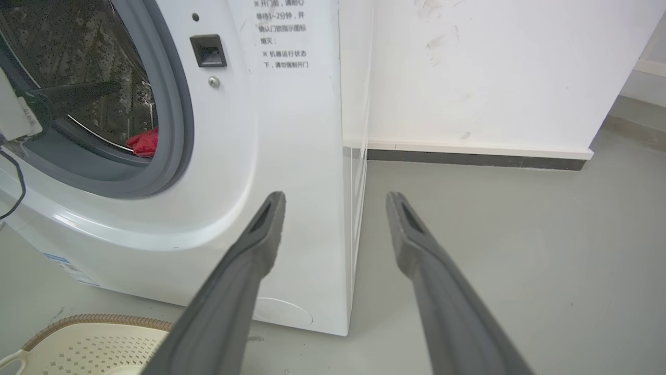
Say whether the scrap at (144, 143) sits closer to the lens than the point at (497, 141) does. Yes
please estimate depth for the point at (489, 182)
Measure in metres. I'd say 0.775 metres.
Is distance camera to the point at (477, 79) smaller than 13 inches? No
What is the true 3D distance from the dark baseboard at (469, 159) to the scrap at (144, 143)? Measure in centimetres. They're about 85.7 centimetres apart.
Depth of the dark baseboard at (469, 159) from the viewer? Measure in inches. 32.6 inches, roughly.
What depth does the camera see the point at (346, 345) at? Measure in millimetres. Roughly 461 millimetres.
